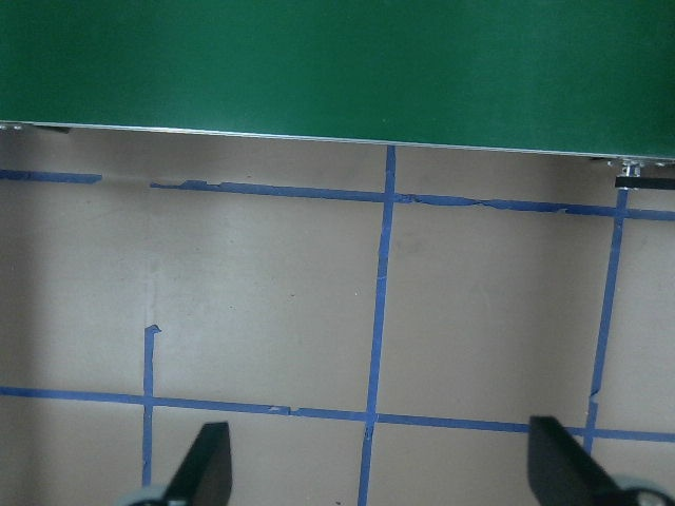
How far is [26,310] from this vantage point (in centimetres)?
53.1

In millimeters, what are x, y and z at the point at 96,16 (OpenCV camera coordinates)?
(-213, -205, 421)

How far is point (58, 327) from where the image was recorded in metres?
0.53

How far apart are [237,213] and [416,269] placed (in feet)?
0.64

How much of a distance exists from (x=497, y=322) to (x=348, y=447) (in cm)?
21.4

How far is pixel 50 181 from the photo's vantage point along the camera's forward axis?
0.51 m

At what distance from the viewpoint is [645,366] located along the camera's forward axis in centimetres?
52.1

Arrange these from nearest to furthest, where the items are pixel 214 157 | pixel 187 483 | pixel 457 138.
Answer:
1. pixel 187 483
2. pixel 457 138
3. pixel 214 157

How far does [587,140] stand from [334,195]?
0.24 meters

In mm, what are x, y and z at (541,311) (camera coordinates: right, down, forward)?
(211, 63, 516)

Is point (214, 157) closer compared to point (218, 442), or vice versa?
point (218, 442)

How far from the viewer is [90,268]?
523 mm

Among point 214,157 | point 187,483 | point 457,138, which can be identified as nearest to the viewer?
point 187,483

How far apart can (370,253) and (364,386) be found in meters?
0.15

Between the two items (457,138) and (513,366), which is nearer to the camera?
(457,138)

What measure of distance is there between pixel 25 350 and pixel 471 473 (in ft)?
1.68

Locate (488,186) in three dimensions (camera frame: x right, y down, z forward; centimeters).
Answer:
(15.1, -6.8, 50.1)

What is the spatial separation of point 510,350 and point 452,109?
0.867ft

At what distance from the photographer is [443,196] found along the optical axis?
50.4 cm

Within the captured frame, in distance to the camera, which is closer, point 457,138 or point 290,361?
point 457,138

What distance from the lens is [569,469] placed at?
118 mm

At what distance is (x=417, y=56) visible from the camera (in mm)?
418

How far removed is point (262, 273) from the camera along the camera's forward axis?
51.9 centimetres
